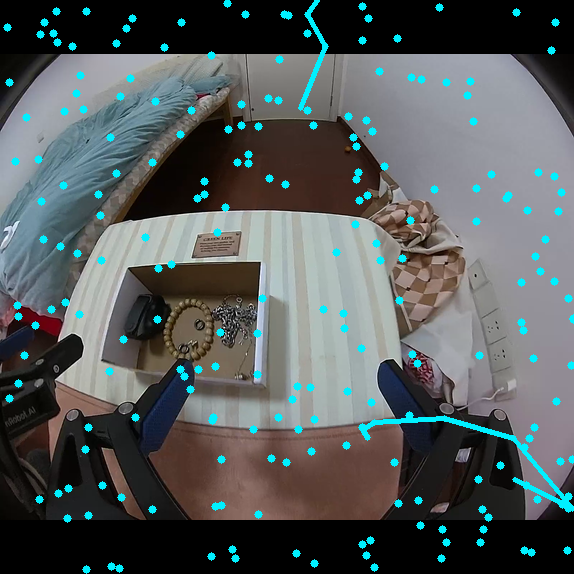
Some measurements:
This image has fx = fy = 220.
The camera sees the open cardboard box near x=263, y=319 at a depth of 19.3 cm.
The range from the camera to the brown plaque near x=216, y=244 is 32.4 cm.
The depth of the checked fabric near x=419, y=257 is 61.0 cm.
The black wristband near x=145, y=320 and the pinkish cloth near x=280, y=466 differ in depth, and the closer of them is the pinkish cloth.
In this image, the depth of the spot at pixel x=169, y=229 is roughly 34.5 cm.
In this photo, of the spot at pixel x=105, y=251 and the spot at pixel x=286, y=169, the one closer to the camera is the spot at pixel x=105, y=251.
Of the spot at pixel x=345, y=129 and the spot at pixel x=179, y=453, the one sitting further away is the spot at pixel x=345, y=129.
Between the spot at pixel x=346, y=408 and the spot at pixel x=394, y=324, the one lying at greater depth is the spot at pixel x=394, y=324.
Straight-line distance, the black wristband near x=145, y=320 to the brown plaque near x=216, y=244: 16.1 cm.
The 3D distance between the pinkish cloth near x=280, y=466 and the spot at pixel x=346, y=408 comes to 9.9 cm.
